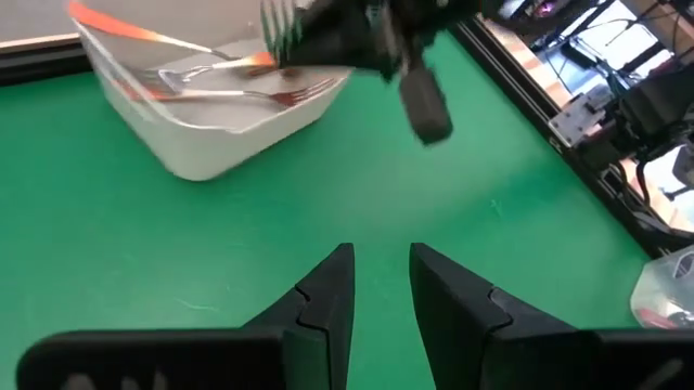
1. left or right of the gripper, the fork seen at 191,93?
left
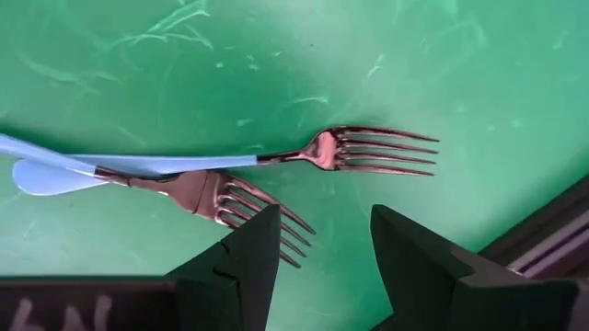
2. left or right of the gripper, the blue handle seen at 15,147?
left
